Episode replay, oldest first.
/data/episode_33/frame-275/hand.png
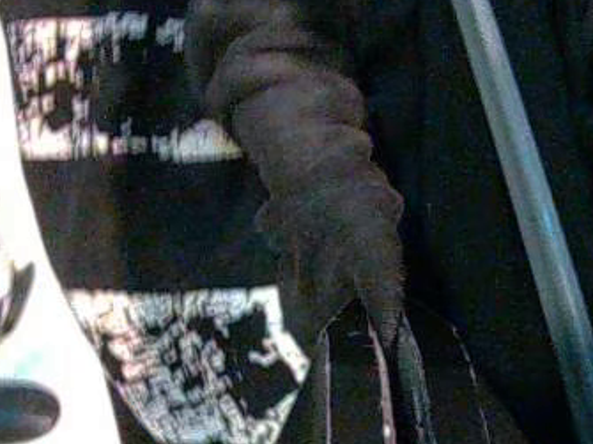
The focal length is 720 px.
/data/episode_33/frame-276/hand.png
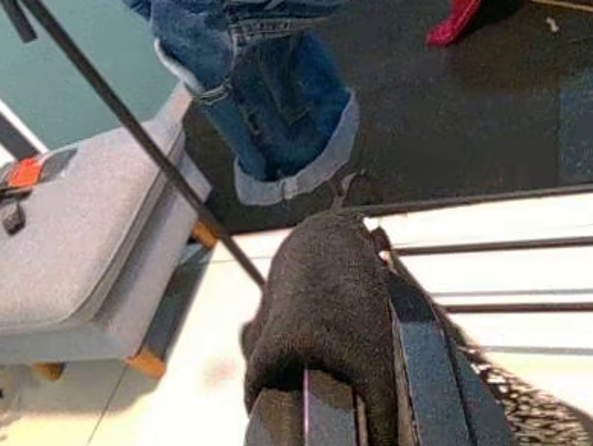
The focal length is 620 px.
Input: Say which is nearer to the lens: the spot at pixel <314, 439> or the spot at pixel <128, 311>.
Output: spot at pixel <314, 439>
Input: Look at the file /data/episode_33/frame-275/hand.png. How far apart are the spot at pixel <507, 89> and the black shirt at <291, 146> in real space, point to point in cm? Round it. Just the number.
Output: 4
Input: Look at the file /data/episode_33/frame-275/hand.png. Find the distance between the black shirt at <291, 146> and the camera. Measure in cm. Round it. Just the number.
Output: 11
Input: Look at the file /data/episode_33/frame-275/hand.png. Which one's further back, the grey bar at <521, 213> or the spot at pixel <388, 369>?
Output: grey bar at <521, 213>
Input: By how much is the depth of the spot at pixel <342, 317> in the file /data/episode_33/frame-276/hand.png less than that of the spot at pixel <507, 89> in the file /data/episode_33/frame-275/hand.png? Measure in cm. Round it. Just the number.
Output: 3
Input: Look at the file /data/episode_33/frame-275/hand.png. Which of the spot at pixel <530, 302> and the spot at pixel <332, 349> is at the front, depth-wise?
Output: spot at pixel <332, 349>
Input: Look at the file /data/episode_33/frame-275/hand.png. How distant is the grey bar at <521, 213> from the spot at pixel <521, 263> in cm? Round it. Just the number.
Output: 1
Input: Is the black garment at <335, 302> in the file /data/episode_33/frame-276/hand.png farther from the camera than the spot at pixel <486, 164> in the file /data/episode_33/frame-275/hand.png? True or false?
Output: false
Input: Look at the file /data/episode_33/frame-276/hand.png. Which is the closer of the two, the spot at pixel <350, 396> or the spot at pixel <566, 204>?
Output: spot at pixel <350, 396>
